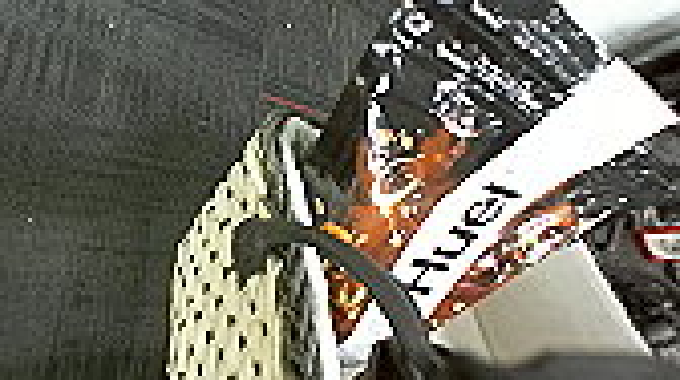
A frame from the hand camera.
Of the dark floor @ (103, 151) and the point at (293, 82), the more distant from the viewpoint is the point at (293, 82).
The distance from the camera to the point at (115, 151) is 508 millimetres.
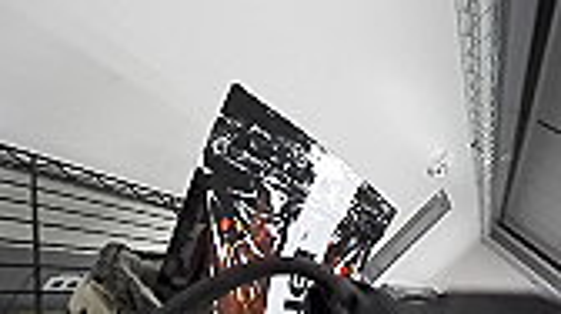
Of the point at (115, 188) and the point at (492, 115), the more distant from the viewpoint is the point at (492, 115).
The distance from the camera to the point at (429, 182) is 1490 millimetres.
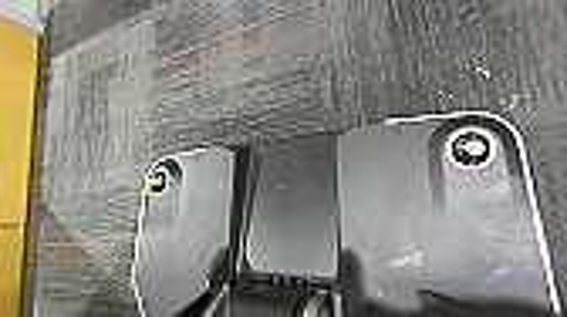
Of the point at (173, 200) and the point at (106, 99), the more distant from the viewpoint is the point at (106, 99).
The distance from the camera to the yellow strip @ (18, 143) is 1306 millimetres.
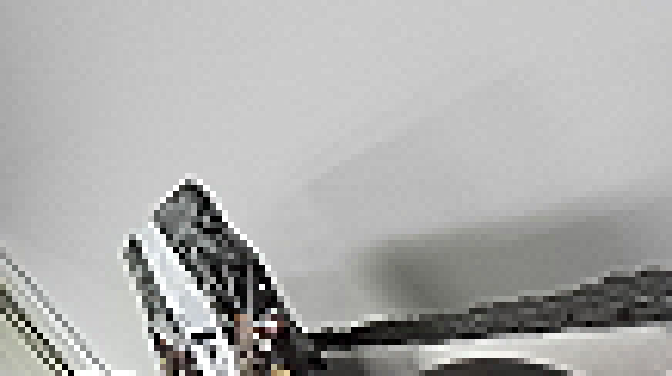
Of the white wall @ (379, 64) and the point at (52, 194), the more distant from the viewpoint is the point at (52, 194).
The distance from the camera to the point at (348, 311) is 586 millimetres.
